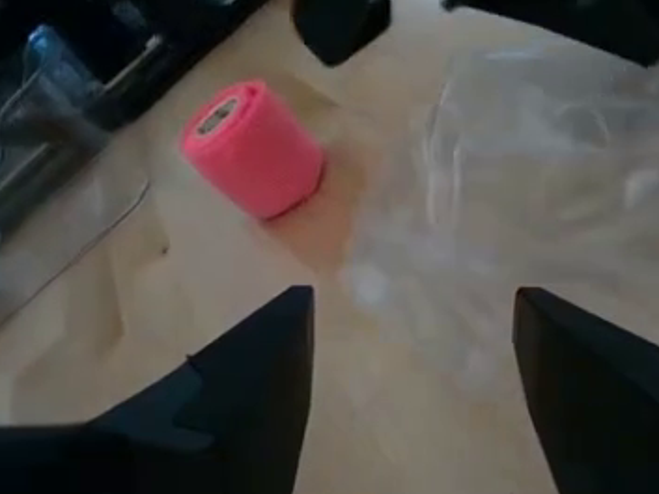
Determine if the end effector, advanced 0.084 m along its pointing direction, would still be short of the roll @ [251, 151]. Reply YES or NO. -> YES
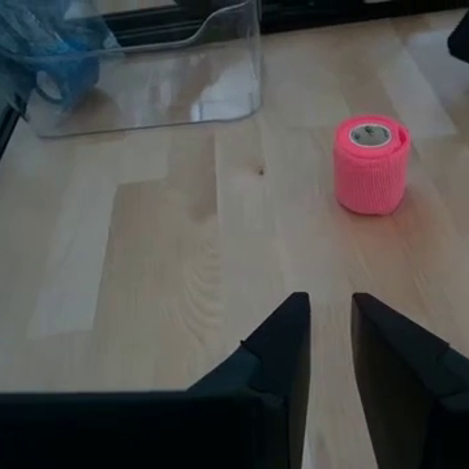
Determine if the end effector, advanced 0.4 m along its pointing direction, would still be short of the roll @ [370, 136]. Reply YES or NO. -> NO
